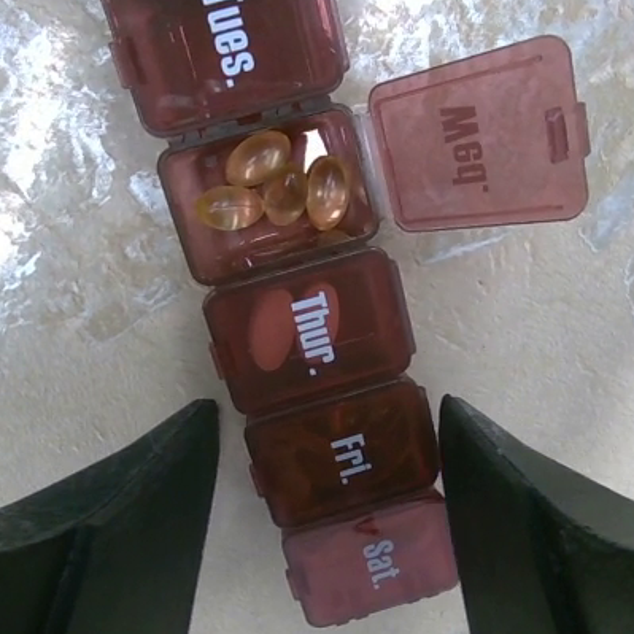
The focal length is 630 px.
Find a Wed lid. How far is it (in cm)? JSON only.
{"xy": [482, 139], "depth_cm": 10.2}
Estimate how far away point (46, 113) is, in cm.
12.9
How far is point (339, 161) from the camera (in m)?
0.120
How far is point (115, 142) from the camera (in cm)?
13.2
